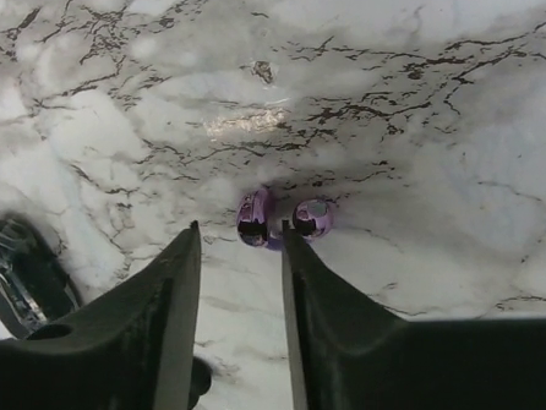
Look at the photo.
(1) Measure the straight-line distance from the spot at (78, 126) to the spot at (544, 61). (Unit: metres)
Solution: Roughly 0.149m in a straight line.
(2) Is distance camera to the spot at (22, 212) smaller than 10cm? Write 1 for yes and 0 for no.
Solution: 0
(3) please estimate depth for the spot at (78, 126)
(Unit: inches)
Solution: Roughly 6.8in from the viewpoint.
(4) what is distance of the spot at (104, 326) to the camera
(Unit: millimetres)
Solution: It's 77mm away.
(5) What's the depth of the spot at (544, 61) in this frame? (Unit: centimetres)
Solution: 11.1cm from the camera.
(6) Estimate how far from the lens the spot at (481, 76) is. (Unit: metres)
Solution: The camera is 0.117m from the spot at (481, 76).
